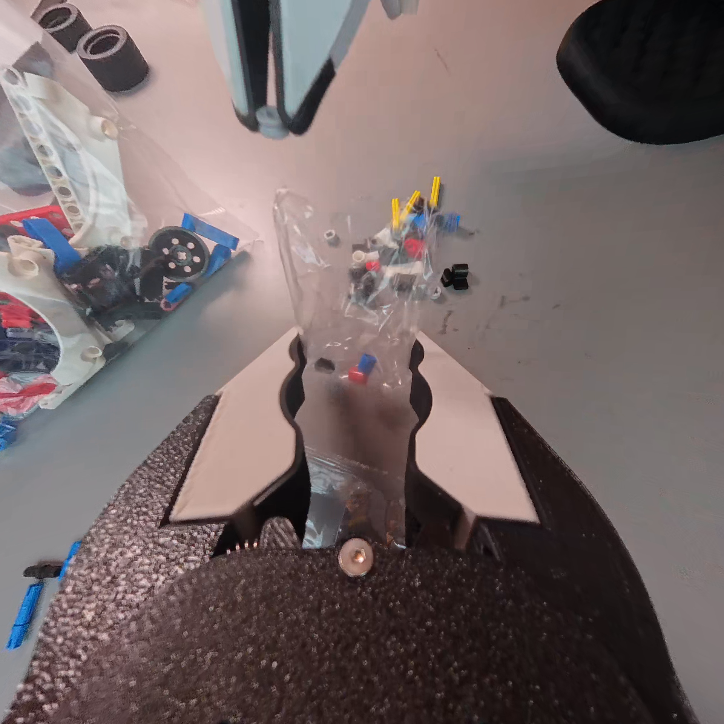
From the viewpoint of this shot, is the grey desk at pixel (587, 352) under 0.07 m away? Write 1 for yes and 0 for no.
0
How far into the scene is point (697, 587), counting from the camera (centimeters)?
12.6
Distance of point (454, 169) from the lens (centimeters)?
20.3
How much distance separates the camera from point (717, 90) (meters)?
0.177
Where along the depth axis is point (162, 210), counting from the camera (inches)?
7.0
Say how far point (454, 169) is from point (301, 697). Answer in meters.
0.247
